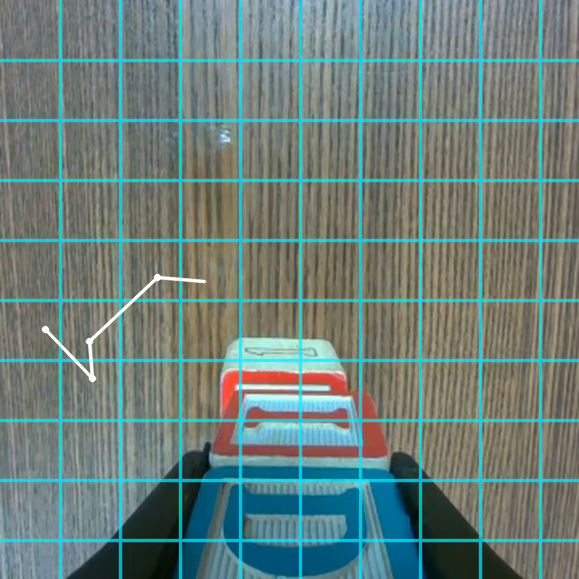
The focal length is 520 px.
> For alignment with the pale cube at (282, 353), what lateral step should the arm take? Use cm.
0.5 centimeters left.
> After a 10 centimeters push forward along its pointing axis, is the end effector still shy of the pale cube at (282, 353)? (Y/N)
N.
